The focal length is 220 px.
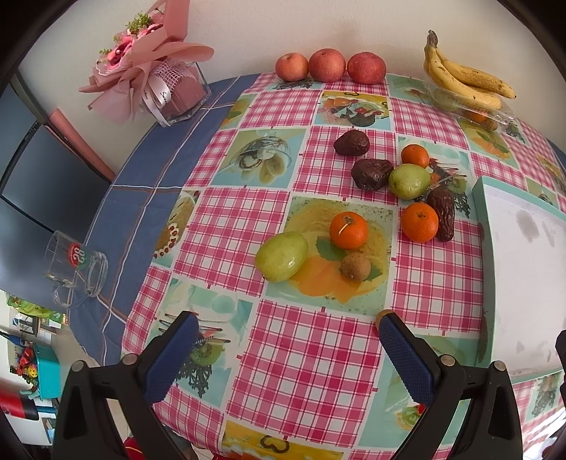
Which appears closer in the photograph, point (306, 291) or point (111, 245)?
point (306, 291)

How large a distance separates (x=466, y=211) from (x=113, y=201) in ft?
1.90

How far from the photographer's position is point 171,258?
0.24m

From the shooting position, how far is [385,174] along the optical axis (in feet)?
0.64

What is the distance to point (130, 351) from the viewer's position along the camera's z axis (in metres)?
0.20

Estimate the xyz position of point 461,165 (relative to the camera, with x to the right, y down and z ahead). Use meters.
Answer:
(0.230, -0.111, 0.200)

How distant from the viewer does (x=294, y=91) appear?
0.32 metres

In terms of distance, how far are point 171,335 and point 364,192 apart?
0.21 metres

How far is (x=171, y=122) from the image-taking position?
0.38m

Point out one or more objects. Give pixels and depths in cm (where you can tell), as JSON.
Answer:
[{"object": "clear plastic punnet", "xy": [495, 115]}, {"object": "pink-checked plastic tablecloth", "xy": [283, 354], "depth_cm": 17.3}, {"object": "stemmed orange mandarin", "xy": [348, 231], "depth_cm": 17.5}, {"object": "pale green oval fruit", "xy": [282, 256], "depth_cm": 17.5}, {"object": "small brown round fruit", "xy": [356, 266], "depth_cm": 17.0}]

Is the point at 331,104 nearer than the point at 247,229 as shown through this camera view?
No

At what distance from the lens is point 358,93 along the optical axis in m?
0.29

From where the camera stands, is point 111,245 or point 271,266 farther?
point 111,245

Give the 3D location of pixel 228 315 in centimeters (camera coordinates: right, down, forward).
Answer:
(-5.6, 6.4, 19.8)

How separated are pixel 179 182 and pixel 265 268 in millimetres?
217

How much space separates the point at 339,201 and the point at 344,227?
0.05 m

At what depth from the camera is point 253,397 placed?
158mm

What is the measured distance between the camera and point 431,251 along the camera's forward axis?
0.585 feet
